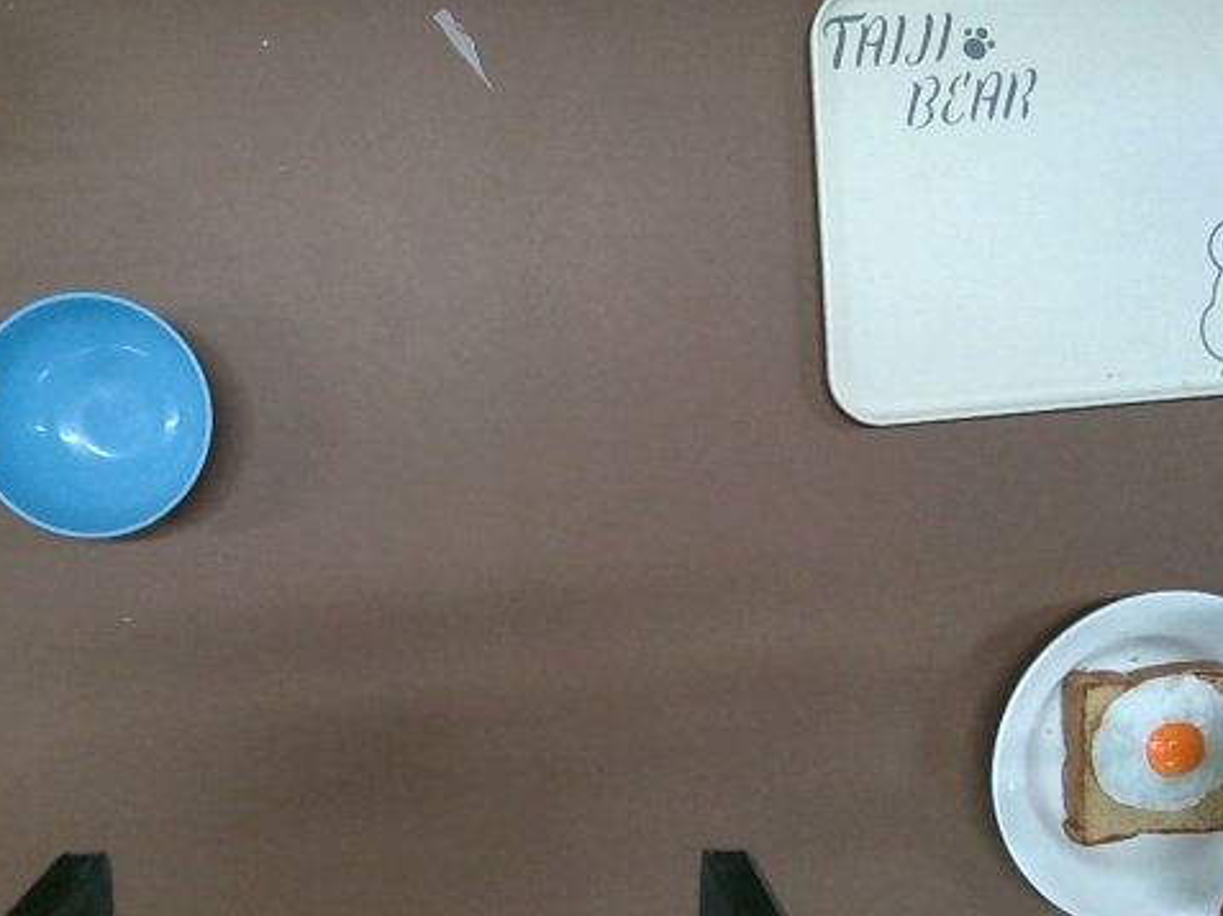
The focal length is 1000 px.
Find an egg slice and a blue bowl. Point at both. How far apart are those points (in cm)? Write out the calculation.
Egg slice: pixel (1167, 747), depth ≈ 60.3 cm
Blue bowl: pixel (85, 396), depth ≈ 57.4 cm
Difference across the image ≈ 68.3 cm
Depth difference = 60.3 - 57.4 = 2.9 cm
Straight-line distance = √(difference across the image² + depth difference²) = √(68.3² + 2.9²) = 68.4 cm
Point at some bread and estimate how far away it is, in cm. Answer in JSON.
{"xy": [1098, 819], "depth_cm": 60.7}
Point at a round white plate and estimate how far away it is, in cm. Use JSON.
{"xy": [1149, 883], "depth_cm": 63.3}
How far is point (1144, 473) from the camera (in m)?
0.628
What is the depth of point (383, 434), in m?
0.601
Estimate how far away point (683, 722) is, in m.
0.627
